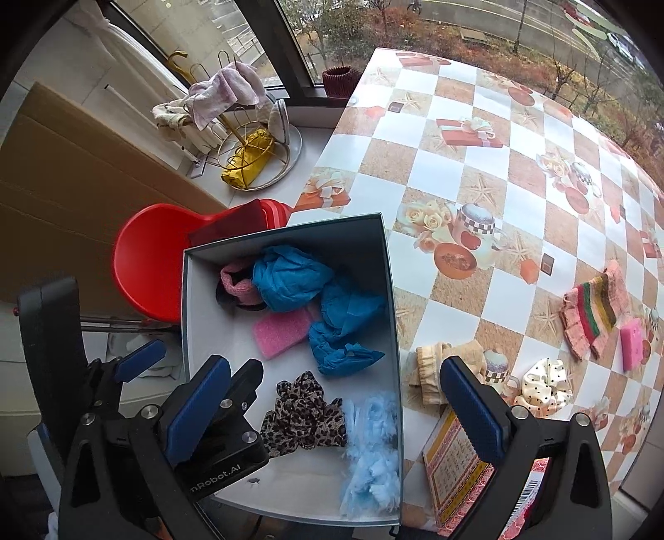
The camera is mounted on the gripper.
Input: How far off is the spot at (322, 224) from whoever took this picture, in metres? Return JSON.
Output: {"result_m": 0.212}
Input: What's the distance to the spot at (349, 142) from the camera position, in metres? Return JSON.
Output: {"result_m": 0.323}
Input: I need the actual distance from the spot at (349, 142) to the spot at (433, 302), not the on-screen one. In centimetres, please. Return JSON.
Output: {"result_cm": 24.3}
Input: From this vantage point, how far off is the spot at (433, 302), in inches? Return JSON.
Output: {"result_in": 10.7}
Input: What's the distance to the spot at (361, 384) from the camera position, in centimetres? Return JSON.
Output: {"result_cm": 27.1}
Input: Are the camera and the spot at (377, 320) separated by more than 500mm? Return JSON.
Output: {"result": false}
